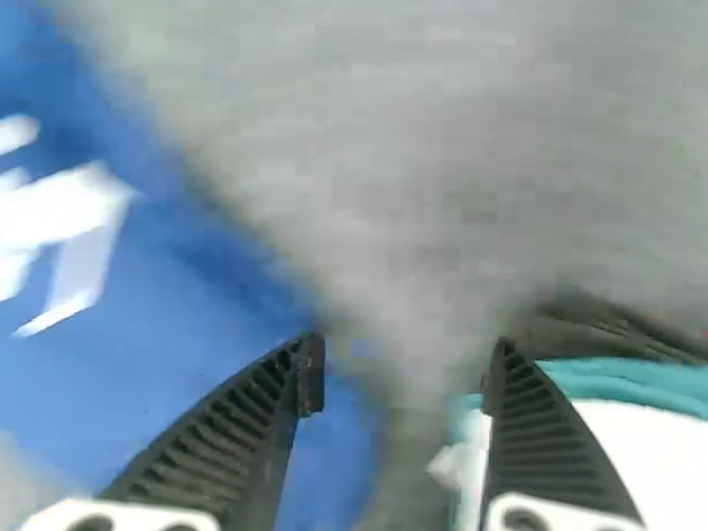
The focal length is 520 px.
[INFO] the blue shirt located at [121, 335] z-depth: 7.9 inches
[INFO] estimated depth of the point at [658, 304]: 8.5 inches
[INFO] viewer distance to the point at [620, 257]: 8.3 inches
